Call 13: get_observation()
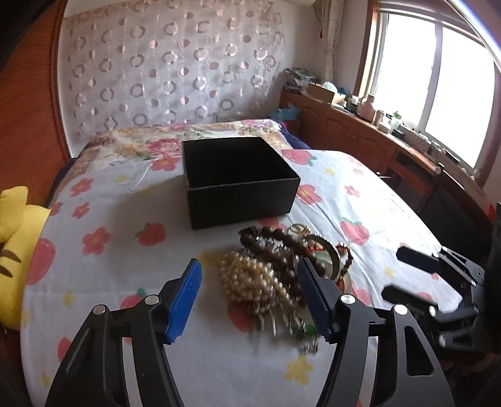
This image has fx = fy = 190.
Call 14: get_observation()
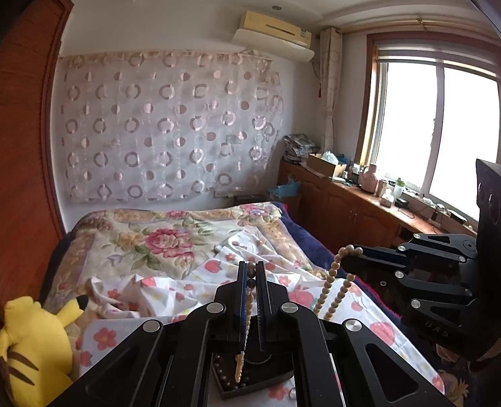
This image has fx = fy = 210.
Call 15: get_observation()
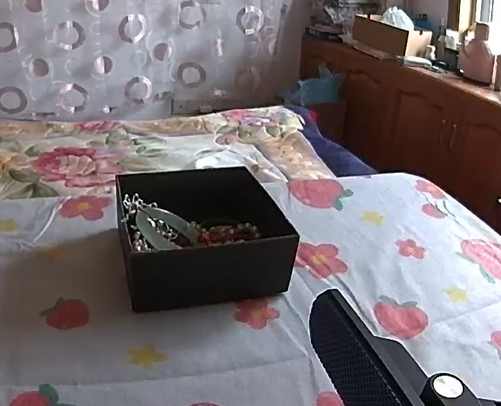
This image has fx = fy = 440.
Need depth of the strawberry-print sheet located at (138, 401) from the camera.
Approximately 24.3 cm.
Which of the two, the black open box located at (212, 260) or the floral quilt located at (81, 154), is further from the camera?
The floral quilt.
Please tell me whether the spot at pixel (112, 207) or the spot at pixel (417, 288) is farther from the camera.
The spot at pixel (112, 207).
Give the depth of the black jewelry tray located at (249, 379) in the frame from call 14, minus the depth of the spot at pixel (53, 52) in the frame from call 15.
-159.5 cm.
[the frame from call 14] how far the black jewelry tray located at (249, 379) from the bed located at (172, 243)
Approximately 88.0 cm.
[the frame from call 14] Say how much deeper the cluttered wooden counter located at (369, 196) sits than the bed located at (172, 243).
Approximately 41.2 cm.
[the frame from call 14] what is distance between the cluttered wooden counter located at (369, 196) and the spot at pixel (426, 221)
Approximately 53.0 cm.
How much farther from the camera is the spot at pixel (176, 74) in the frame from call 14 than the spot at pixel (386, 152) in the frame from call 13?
46.6 cm.
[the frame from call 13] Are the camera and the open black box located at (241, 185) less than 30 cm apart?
Yes.
